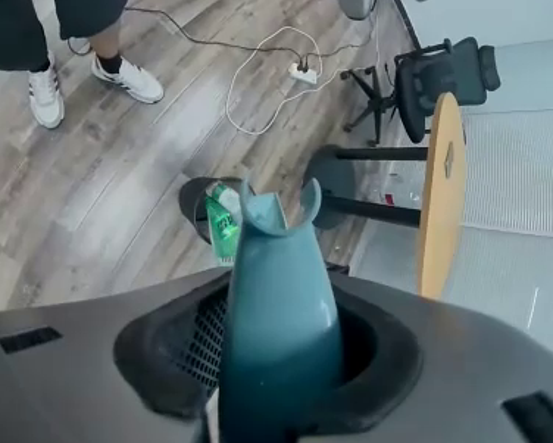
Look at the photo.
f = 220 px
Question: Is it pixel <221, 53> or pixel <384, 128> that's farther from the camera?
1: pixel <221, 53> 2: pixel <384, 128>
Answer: 2: pixel <384, 128>

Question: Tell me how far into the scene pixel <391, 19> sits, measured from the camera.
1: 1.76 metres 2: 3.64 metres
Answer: 1: 1.76 metres

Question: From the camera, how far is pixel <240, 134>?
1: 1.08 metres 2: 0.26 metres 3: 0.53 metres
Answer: 1: 1.08 metres

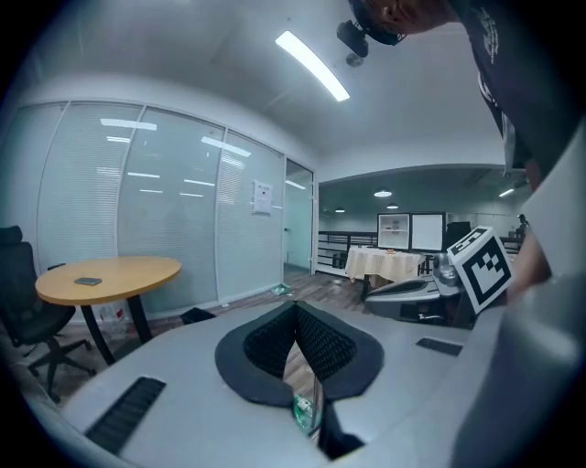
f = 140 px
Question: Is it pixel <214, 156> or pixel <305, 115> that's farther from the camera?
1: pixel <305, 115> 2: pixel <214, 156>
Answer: 1: pixel <305, 115>

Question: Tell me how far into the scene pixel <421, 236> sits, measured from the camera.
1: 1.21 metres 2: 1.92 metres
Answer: 1: 1.21 metres

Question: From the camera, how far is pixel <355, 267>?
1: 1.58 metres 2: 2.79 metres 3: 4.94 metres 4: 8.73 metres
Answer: 1: 1.58 metres

